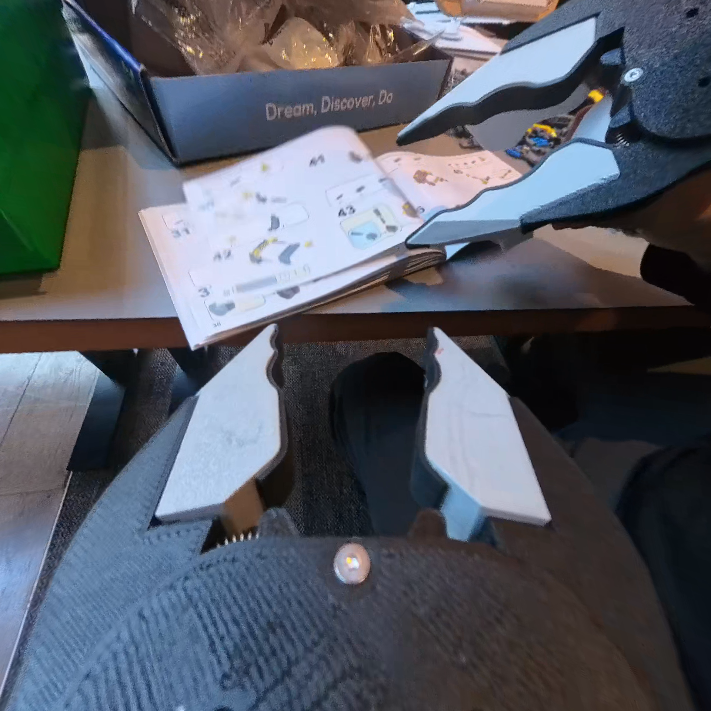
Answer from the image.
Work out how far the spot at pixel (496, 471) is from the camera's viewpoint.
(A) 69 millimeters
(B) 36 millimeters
(A)
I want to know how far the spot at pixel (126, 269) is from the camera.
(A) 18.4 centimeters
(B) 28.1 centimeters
(A)
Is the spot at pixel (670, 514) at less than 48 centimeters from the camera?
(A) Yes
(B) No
(A)
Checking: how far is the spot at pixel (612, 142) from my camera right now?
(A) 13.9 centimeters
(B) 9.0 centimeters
(A)
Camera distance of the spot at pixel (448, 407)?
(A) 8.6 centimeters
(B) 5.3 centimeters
(A)
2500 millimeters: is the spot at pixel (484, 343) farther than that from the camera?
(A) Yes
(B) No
(B)
